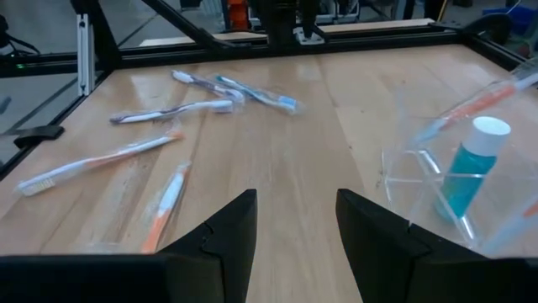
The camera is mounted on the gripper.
> Is the target, the white cap at pixel (x=490, y=130), left or right of where the fingers are?
Right.
> How much more forward travel do the fingers need to be level with the orange handle at pixel (x=479, y=100)? Report lengths in inches.
5.2 inches.
> Can you confirm the orange handle at pixel (x=479, y=100) lies to the right of the end effector?
Yes.
